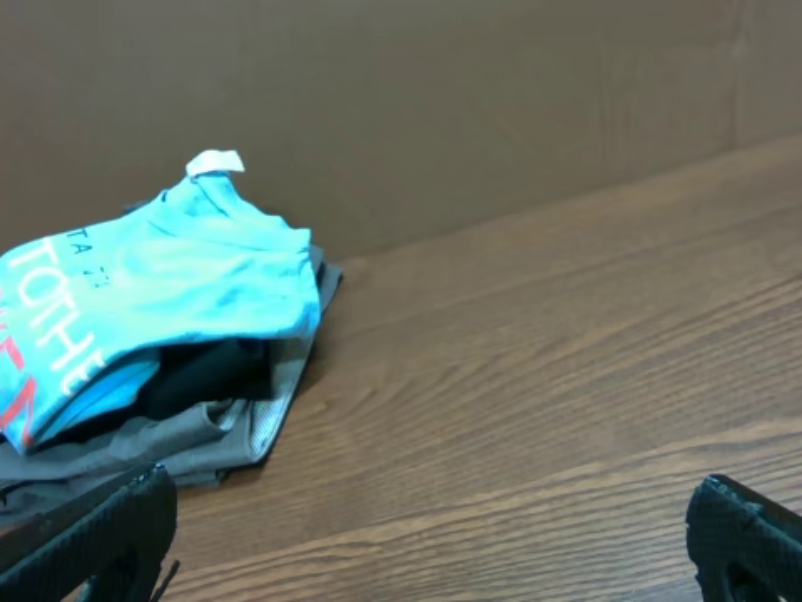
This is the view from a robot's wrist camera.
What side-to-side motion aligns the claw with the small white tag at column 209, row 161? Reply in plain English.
Lining my fingers up with the small white tag at column 209, row 161 takes a sideways move of 19.2 cm to the left.
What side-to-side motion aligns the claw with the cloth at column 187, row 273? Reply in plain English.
Lining my fingers up with the cloth at column 187, row 273 takes a sideways move of 17.8 cm to the left.
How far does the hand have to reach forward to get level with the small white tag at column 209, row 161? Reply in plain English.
In the pointing direction, the distance still to close between the jaws and the small white tag at column 209, row 161 is 39.0 cm.
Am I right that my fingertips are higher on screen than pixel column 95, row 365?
No.
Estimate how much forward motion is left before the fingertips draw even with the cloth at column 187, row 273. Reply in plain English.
To be level with the cloth at column 187, row 273, the gripper must still advance 28.6 cm.
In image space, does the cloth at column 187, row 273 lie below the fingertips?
No.
